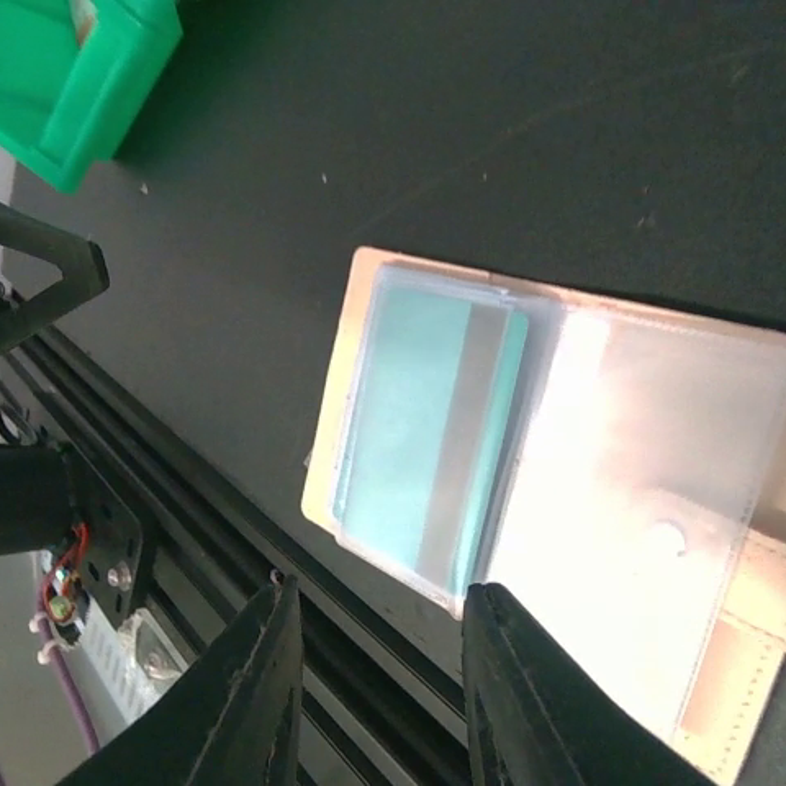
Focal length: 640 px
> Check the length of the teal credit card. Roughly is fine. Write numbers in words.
nine centimetres
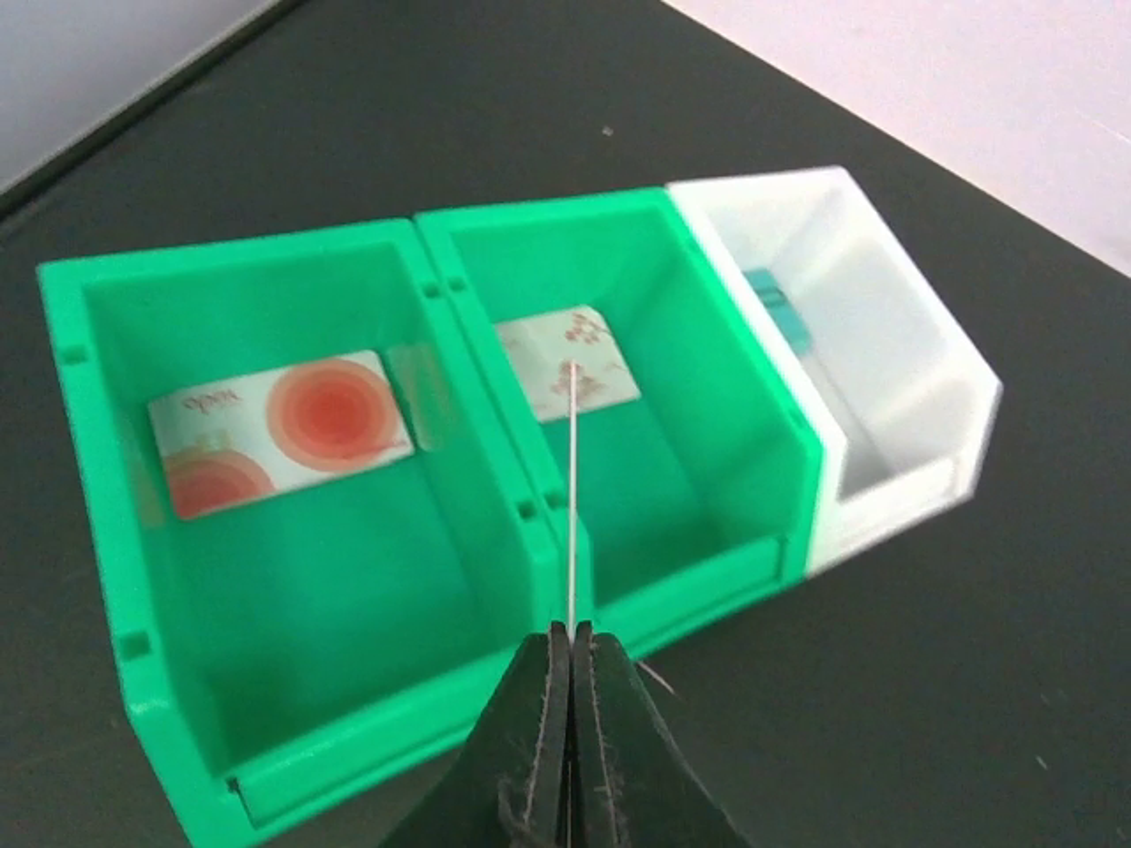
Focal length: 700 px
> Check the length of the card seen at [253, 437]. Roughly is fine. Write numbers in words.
nine centimetres
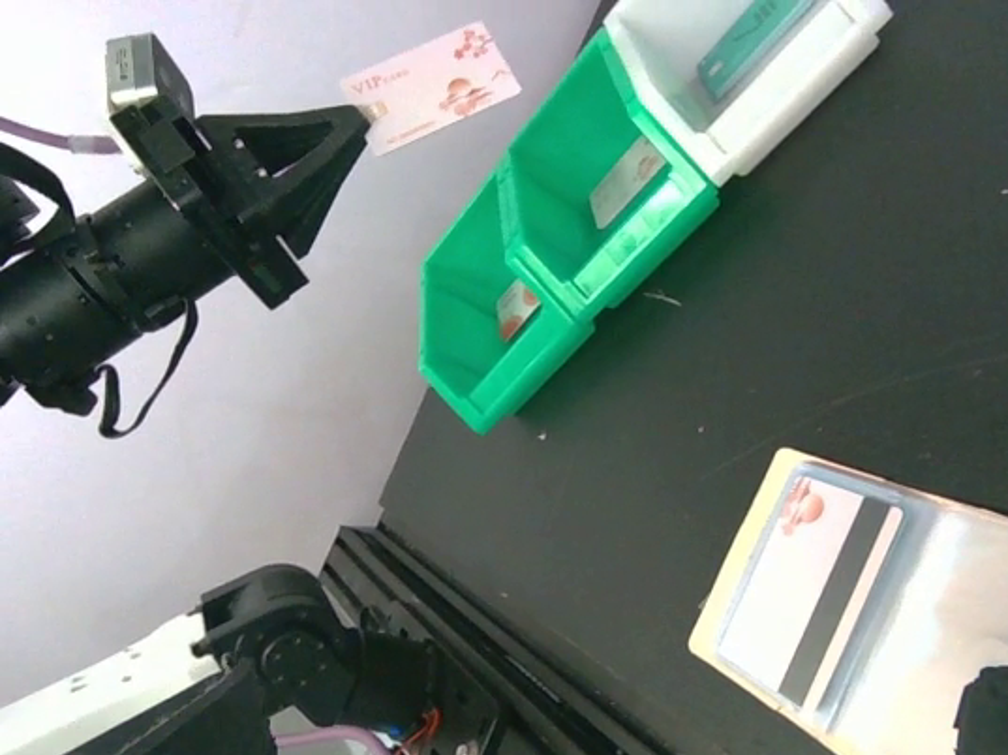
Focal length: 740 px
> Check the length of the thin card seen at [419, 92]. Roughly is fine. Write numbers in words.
eight centimetres
